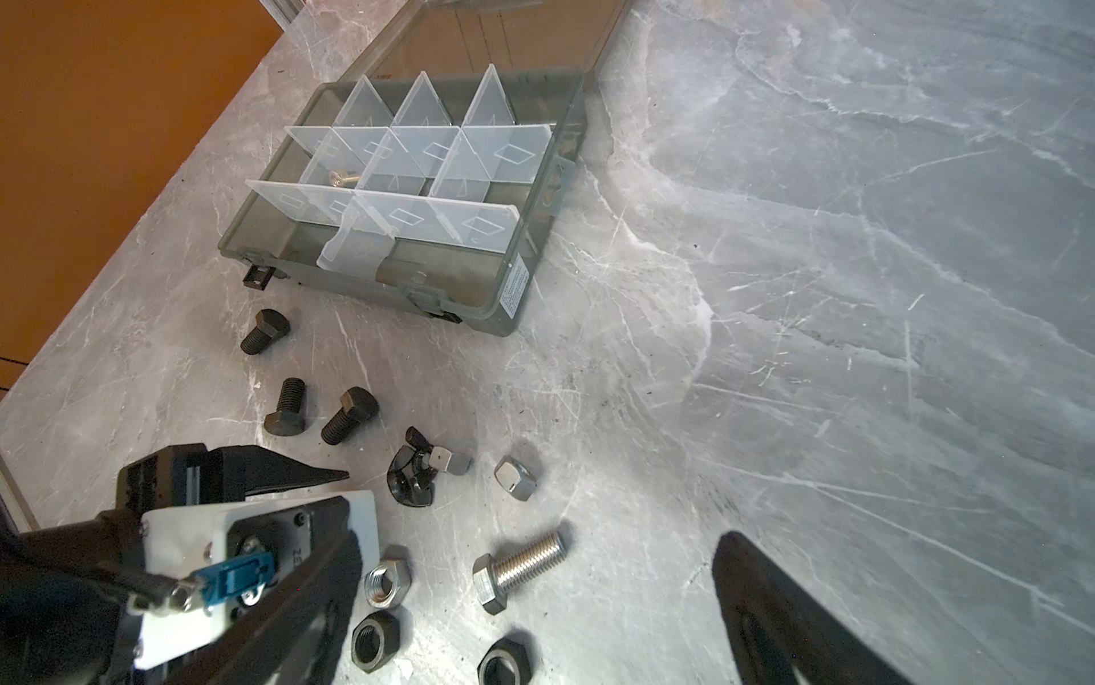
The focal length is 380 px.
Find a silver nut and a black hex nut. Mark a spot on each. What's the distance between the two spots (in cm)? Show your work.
Silver nut: at (515, 479), depth ~ 21.5 cm
Black hex nut: at (374, 643), depth ~ 22.7 cm
Difference across the image ~ 12.7 cm
Depth difference = 22.7 - 21.5 = 1.2 cm
Straight-line distance = sqrt(difference across the image**2 + depth difference**2) = sqrt(12.7**2 + 1.2**2) = 12.8 cm
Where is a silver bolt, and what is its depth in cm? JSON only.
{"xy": [496, 576], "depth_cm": 20.4}
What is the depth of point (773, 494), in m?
0.195
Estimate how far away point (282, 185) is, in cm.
33.5
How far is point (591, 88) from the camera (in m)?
0.346
